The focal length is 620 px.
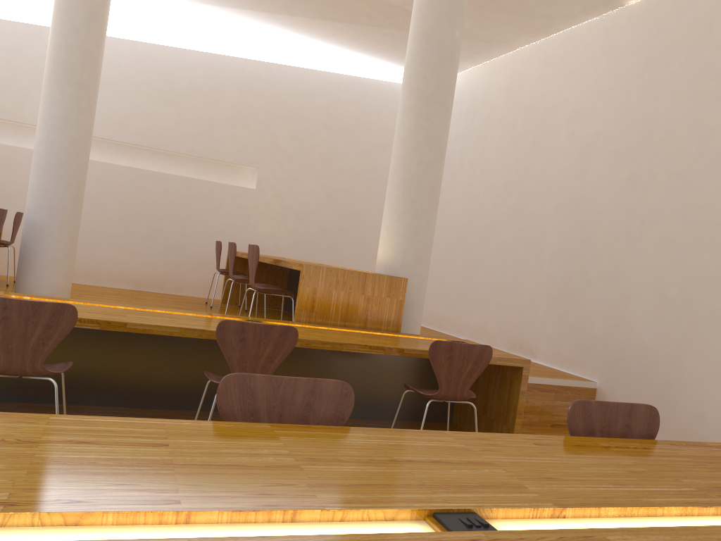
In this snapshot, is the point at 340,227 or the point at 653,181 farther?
the point at 340,227

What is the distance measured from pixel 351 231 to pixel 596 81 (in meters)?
3.58

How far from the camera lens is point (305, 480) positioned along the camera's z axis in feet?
3.94

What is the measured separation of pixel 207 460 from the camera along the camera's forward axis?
1.24 meters

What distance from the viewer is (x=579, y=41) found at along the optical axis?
574 centimetres

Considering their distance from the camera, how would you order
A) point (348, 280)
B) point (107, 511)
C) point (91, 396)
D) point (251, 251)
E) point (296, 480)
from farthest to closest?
point (251, 251), point (348, 280), point (91, 396), point (296, 480), point (107, 511)

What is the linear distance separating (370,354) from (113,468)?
314cm

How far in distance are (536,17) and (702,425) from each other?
3.81m

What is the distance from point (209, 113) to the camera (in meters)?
7.33

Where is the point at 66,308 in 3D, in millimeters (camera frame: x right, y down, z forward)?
(-1230, 161, 2613)

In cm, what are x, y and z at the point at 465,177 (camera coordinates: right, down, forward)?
(124, -110, 736)

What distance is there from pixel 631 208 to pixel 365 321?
2330 mm

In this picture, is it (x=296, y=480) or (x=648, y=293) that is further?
(x=648, y=293)

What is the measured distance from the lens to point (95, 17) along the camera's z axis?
16.9 feet

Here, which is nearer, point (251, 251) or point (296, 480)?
point (296, 480)

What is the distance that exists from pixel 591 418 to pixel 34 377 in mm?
2236

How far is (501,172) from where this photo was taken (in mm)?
6654

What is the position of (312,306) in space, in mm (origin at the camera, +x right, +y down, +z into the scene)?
(-313, 238, 4106)

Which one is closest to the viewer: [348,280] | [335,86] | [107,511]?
[107,511]

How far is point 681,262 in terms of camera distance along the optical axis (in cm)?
437

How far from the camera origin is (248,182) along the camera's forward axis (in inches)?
305

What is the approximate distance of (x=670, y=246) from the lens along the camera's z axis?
14.7 ft

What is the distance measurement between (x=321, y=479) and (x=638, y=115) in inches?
183
